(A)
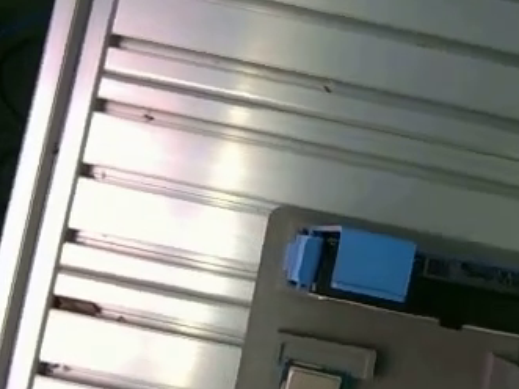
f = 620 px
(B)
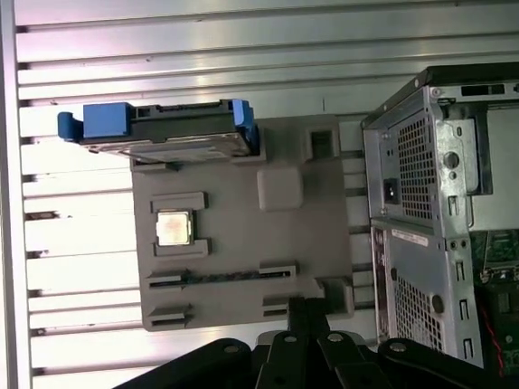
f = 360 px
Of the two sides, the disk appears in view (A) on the right.
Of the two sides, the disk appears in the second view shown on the left.
